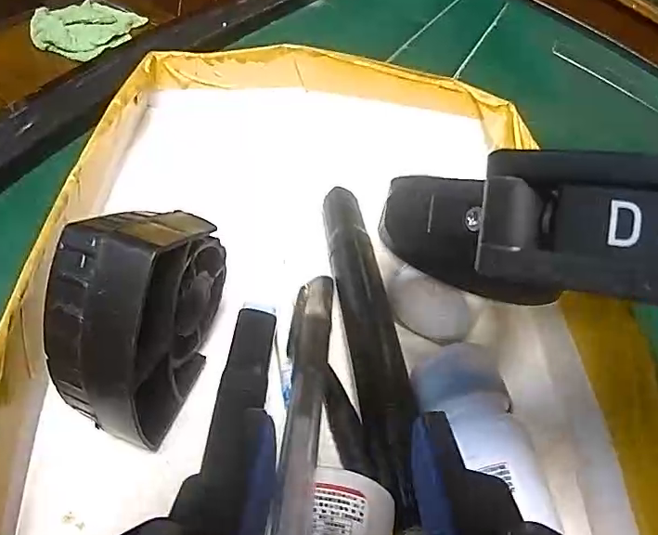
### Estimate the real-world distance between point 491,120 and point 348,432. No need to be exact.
18 cm

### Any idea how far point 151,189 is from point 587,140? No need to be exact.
32 cm

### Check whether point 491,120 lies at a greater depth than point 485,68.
No

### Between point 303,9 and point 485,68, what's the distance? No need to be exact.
15 cm

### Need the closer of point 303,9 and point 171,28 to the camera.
Point 171,28

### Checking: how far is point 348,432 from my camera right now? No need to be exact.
16 cm

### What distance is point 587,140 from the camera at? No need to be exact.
38 cm

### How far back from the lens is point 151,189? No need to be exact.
22 cm

